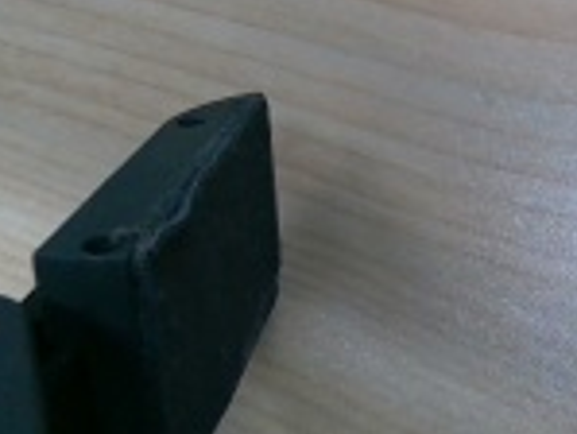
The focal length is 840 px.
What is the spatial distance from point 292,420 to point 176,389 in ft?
0.107

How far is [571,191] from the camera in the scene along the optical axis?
0.346ft

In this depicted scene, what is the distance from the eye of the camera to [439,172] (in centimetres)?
11.0

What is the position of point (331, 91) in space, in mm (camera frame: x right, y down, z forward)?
(6, -18, 118)

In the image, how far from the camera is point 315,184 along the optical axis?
0.372 ft

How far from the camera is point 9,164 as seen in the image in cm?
12.3

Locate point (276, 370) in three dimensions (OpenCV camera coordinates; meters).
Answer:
(-0.001, 0.018, 0.105)

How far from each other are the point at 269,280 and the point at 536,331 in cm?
3.3

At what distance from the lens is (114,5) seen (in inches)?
5.16

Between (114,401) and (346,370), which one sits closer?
(114,401)

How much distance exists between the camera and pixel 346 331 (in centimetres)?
10.5

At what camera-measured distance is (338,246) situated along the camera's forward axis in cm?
10.9

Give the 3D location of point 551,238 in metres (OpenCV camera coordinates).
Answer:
(0.033, 0.003, 0.104)

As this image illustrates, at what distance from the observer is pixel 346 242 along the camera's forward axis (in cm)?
10.9

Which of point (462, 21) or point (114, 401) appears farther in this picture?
point (462, 21)

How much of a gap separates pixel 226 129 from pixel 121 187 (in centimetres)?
1.3

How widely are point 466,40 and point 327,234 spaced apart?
3.5 centimetres

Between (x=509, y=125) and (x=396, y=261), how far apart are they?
0.079 ft

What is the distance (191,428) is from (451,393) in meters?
0.036

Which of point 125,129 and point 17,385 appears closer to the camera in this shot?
point 17,385

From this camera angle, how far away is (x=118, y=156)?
0.395ft
